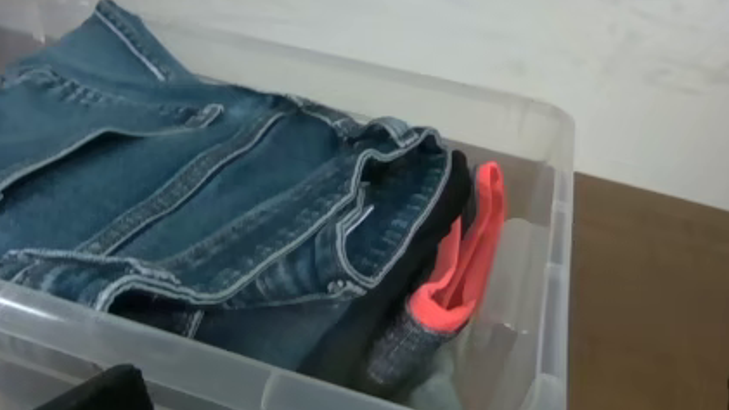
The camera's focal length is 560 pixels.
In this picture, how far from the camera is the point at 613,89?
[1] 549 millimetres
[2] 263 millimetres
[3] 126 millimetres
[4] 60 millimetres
1
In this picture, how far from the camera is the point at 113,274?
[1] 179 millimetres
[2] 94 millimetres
1
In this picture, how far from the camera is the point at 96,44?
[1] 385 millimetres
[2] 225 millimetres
1
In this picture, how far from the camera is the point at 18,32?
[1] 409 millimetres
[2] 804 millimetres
1
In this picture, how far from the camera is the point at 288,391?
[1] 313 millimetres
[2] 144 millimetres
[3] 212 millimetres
2
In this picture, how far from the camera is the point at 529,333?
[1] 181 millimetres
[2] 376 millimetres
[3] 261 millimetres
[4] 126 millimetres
1
